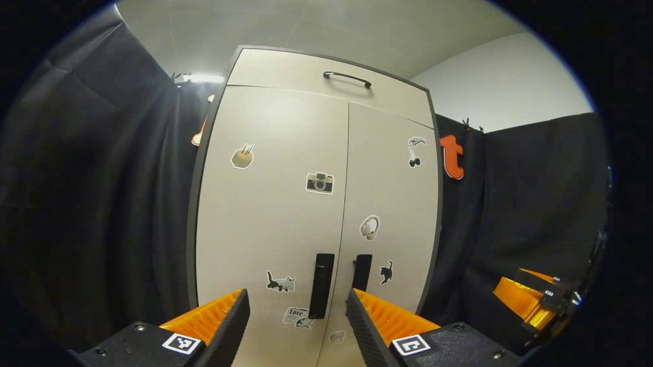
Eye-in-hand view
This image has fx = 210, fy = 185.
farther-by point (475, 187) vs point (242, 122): 69.4 centimetres
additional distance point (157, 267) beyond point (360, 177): 12.9 centimetres
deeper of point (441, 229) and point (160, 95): point (441, 229)
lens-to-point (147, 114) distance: 46.9 centimetres
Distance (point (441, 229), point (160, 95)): 139.8 centimetres
